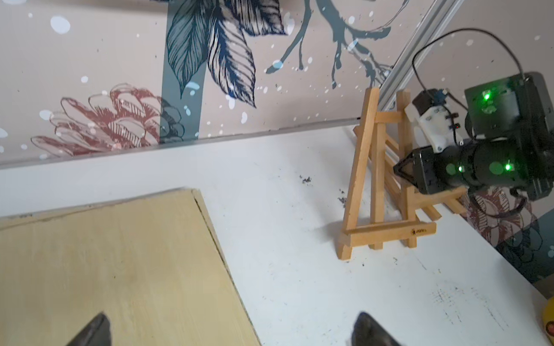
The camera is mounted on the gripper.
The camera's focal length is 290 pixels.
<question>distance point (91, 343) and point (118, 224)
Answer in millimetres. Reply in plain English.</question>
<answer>Roughly 353 millimetres in a straight line.</answer>
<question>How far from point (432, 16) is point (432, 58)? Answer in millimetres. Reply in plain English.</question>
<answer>93 millimetres</answer>
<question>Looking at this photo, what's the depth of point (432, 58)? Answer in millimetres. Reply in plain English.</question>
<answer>The camera is 803 millimetres from point (432, 58).</answer>
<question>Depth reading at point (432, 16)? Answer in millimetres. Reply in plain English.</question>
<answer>About 764 millimetres.</answer>
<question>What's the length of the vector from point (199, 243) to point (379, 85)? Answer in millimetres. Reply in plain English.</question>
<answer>Roughly 703 millimetres in a straight line.</answer>
